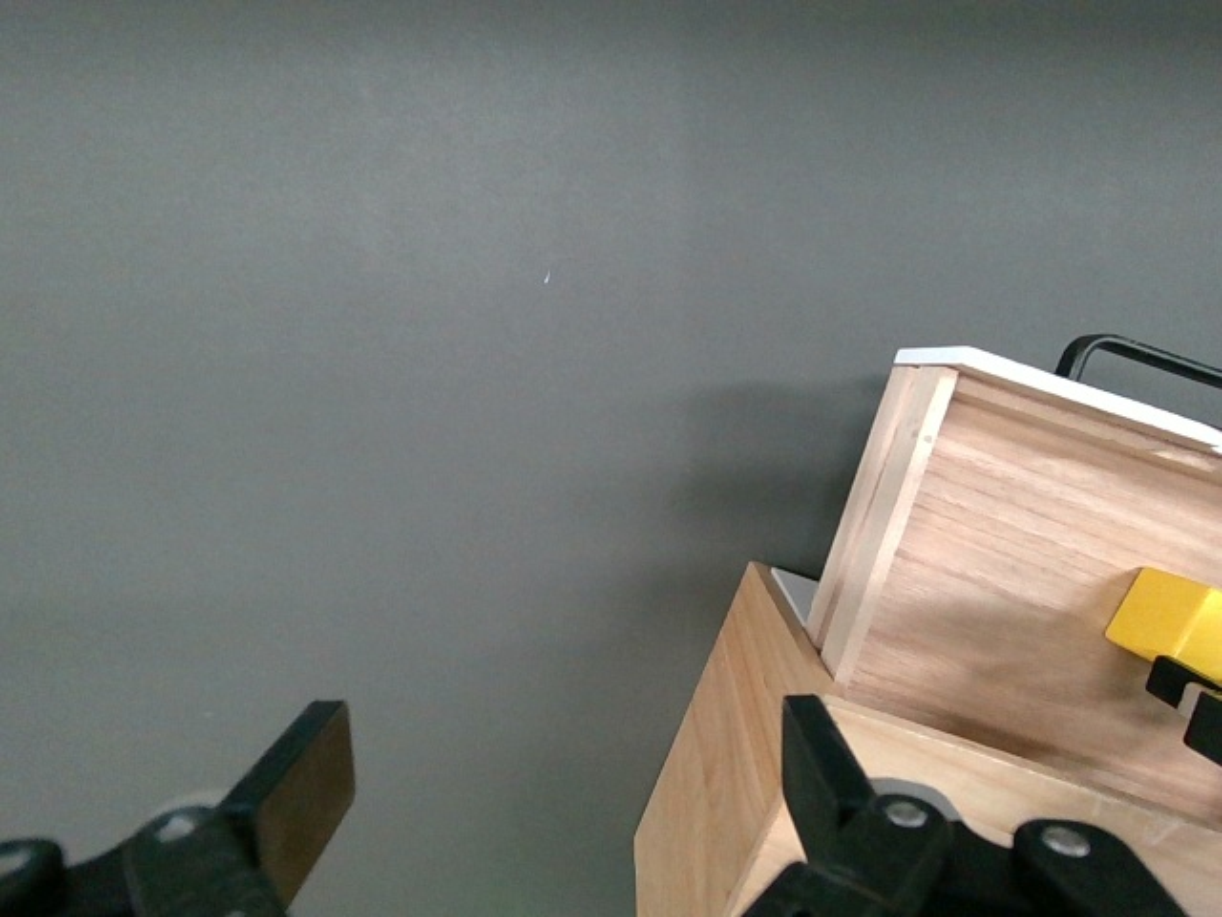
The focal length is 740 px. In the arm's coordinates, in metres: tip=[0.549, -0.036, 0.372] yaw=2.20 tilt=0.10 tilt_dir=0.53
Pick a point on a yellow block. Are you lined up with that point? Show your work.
Yellow block: at (1169, 616)
Where the gripper would land: (607, 456)
Offset right in the image ≈ 0.315 m
Offset up in the image ≈ -0.072 m
Image right, in the arm's axes = (cos(yaw), sin(yaw)) = (cos(2.20), sin(2.20)) = (-0.589, 0.808)
Image up, in the arm's axes = (-sin(yaw), cos(yaw)) = (-0.808, -0.589)
Move = offset right · image right + offset up · image up = 0.315 · (-0.589, 0.808) + (-0.072) · (-0.808, -0.589) = (-0.127, 0.297) m
New position = tip + move = (0.549, -0.036) + (-0.127, 0.297) = (0.422, 0.261) m
Distance to move = √((-0.127)² + 0.297²) = 0.323 m
Lined up (within 0.02 m)? 0.323 ≥ 0.02, so no
